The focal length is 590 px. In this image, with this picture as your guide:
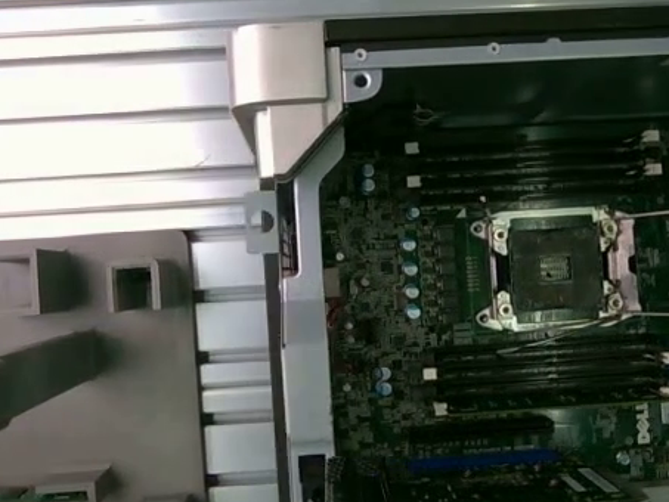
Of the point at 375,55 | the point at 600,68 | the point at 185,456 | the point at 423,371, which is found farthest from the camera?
the point at 185,456

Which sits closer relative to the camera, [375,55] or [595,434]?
[375,55]

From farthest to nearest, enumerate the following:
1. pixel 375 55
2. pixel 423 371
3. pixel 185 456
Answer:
pixel 185 456 → pixel 423 371 → pixel 375 55

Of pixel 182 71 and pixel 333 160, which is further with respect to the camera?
pixel 182 71

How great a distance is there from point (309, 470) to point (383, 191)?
198 millimetres

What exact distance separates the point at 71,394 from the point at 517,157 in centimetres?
31.9

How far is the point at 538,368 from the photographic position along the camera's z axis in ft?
1.197

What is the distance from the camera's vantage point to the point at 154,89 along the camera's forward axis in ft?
1.247

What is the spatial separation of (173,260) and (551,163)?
247 mm

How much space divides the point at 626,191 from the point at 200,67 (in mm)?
285

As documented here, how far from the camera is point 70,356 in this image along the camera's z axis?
332mm

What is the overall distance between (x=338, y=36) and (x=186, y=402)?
0.253 m

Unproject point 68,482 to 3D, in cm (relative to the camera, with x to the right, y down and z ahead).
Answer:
(-16.1, 14.0, 34.8)

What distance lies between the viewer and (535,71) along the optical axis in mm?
238

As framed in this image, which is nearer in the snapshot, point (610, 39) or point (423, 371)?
point (610, 39)

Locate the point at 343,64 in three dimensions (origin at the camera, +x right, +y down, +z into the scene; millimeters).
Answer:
(3, -69, 216)

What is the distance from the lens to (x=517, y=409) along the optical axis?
1.193 feet

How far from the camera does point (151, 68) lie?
381 mm

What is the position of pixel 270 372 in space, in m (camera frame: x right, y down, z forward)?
(-0.040, 0.077, 0.372)

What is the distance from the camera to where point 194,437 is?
37.0 cm

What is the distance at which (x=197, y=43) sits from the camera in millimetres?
383

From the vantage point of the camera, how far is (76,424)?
36.6 centimetres

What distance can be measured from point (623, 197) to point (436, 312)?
140 mm
